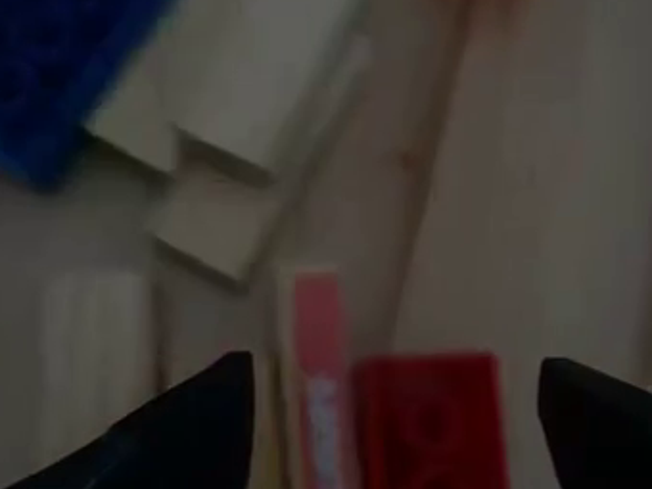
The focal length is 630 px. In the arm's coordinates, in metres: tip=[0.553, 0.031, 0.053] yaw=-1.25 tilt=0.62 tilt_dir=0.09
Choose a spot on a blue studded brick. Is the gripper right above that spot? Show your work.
Blue studded brick: pixel (41, 43)
Going straight down, the gripper lands at: (351, 394)
Error right in the picture ≈ -0.076 m
Error up in the picture ≈ 0.078 m
Picture right, in the arm's axes = (cos(yaw), sin(yaw)) = (cos(-1.25), sin(-1.25)) = (0.315, -0.949)
Picture up, in the arm's axes = (-sin(yaw), cos(yaw)) = (0.949, 0.315)
Move = error right × picture right + error up × picture up = -0.076 × (0.315, -0.949) + 0.078 × (0.949, 0.315) = (0.050, 0.097) m
New position = tip + move = (0.553, 0.031) + (0.050, 0.097) = (0.603, 0.128) m
Length of the move = √(0.050² + 0.097²) = 0.109 m
Lined up (within 0.02 m)? 0.109 ≥ 0.02, so no
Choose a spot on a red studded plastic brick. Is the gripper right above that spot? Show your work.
Red studded plastic brick: pixel (436, 472)
Going straight down, the gripper lands at: (351, 394)
Error right in the picture ≈ 0.013 m
Error up in the picture ≈ -0.017 m
Picture right, in the arm's axes = (cos(yaw), sin(yaw)) = (cos(-1.25), sin(-1.25)) = (0.315, -0.949)
Picture up, in the arm's axes = (-sin(yaw), cos(yaw)) = (0.949, 0.315)
Move = error right × picture right + error up × picture up = 0.013 × (0.315, -0.949) + (-0.017) × (0.949, 0.315) = (-0.012, -0.018) m
New position = tip + move = (0.553, 0.031) + (-0.012, -0.018) = (0.541, 0.013) m
Length of the move = √((-0.012)² + (-0.018)²) = 0.022 m
Lined up (within 0.02 m)? 0.022 ≥ 0.02, so no
